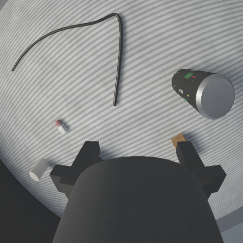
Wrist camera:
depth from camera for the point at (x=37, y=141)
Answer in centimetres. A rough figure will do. around 35 cm
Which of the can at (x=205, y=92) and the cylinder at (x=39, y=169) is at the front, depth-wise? the can
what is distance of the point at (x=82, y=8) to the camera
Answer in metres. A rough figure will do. around 0.20 m
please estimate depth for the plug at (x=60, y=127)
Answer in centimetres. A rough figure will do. around 31 cm
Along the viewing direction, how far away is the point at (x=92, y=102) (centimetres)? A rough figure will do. around 28 cm
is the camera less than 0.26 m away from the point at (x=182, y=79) yes
